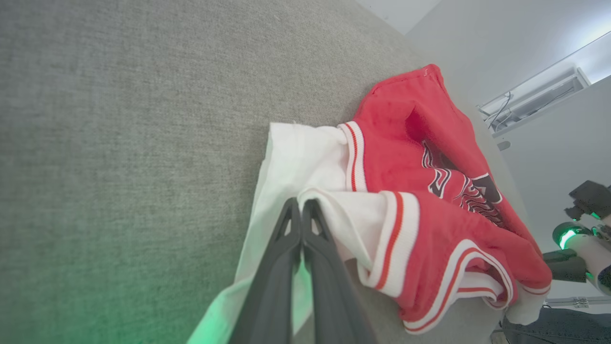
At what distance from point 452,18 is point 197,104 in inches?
32.11

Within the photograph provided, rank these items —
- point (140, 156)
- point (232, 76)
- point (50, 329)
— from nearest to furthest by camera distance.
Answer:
1. point (50, 329)
2. point (140, 156)
3. point (232, 76)

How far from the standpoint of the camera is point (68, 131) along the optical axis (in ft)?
0.262

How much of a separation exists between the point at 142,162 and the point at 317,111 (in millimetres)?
101

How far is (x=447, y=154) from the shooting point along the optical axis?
8.19 inches

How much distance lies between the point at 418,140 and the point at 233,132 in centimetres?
16.1

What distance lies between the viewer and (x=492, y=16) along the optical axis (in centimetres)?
66.6

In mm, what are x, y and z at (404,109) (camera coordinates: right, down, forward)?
(80, -45, 187)

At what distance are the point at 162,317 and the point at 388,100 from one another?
0.187 meters

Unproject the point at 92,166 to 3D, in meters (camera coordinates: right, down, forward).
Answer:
(-0.075, 0.000, 0.081)

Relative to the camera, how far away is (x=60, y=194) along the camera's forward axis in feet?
0.243

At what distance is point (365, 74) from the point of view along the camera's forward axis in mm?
211

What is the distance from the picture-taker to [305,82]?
0.518 feet

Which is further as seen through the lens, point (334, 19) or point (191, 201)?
point (334, 19)

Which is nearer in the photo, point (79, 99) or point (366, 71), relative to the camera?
point (79, 99)

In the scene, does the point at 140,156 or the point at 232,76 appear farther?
the point at 232,76

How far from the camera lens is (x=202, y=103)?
0.111 m

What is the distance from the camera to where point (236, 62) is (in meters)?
0.132

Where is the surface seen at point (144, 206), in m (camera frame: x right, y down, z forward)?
(-0.059, 0.015, 0.086)

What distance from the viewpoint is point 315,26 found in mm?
198

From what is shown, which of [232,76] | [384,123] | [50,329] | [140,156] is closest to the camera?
[50,329]

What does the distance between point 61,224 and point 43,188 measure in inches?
0.51

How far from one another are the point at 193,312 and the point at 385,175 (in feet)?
0.421
